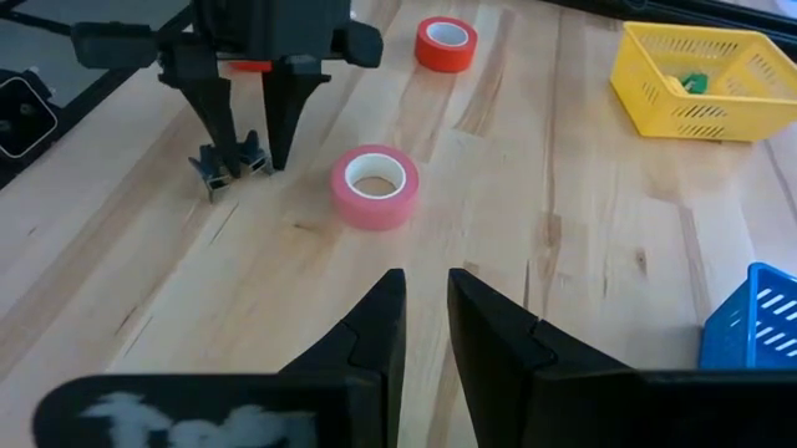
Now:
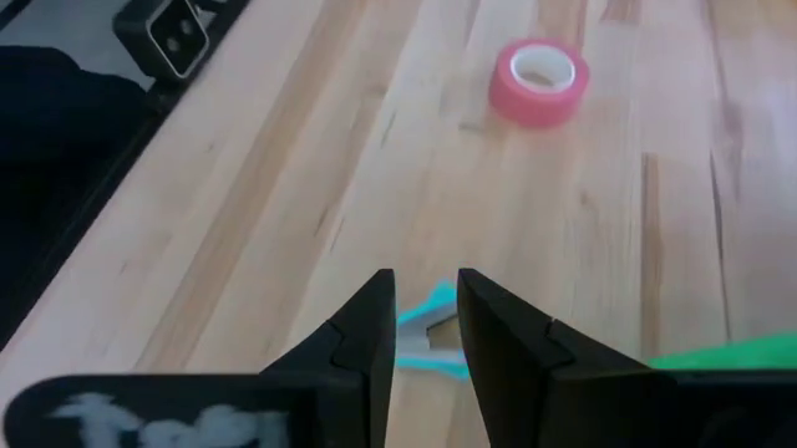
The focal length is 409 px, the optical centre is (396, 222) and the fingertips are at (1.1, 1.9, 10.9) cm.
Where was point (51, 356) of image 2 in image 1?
out of view
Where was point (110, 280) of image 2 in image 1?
out of view
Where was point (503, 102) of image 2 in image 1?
[336, 205]
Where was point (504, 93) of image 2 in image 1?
[335, 198]
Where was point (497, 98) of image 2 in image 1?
[332, 201]
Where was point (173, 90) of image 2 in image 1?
[5, 168]
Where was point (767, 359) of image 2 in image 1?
out of view
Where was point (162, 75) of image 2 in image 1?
out of view
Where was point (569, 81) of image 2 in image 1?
[400, 188]
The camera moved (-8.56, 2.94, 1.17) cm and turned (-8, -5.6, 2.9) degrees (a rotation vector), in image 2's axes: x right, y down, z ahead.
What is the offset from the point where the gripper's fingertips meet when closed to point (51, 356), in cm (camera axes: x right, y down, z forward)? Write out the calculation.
Same point in image 1: out of view, so can't triangulate
Depth: about 20.6 cm
Right of the camera: about -17.6 cm
Down from the camera: about 6.9 cm
Offset = (right, down, depth) - fingertips = (-17.6, 6.9, 20.6) - (1.1, 1.9, 10.9) = (-18.7, 5.0, 9.7) cm
If I closed now, would that point be between the fingertips? no
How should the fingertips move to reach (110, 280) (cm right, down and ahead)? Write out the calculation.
Same point in image 1: out of view, so can't triangulate
Depth: about 22.4 cm
Right of the camera: about -15.9 cm
Down from the camera: about 3.2 cm
Offset = (right, down, depth) - fingertips = (-15.9, 3.2, 22.4) - (1.1, 1.9, 10.9) = (-17.0, 1.3, 11.5) cm
If I closed now, would that point be between the fingertips? no
